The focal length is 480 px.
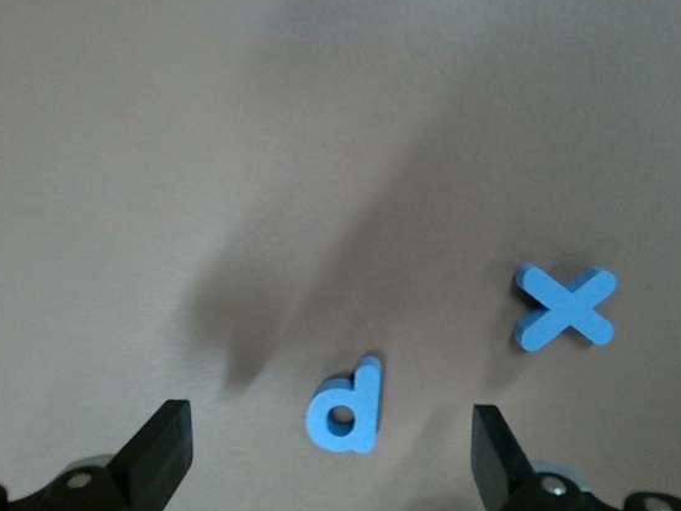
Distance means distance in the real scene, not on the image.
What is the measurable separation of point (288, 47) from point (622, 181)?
0.122m

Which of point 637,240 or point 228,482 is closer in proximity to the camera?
point 637,240

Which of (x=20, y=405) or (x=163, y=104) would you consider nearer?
(x=163, y=104)

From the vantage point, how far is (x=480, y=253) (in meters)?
0.165

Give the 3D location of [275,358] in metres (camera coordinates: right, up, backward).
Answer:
(-0.024, -0.037, -0.175)

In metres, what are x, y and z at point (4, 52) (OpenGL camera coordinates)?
(-0.112, 0.068, -0.162)

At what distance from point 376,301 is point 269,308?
3.8 cm

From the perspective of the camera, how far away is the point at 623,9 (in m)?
0.149

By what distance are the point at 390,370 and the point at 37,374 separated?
0.426 ft

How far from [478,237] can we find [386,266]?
0.110ft

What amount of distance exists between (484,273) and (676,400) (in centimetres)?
8.7

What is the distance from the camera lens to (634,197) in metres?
0.159

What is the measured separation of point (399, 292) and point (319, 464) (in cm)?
7.3

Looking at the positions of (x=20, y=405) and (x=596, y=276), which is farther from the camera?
(x=20, y=405)

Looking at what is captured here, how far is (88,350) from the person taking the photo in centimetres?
17.8

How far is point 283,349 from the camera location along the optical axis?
0.571ft

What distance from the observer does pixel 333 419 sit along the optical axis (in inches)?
6.96

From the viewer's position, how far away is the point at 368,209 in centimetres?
16.4

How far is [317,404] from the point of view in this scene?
0.556 feet

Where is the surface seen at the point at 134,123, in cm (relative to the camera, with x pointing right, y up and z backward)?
(-7.0, 4.5, -16.3)

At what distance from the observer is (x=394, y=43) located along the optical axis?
0.155 metres
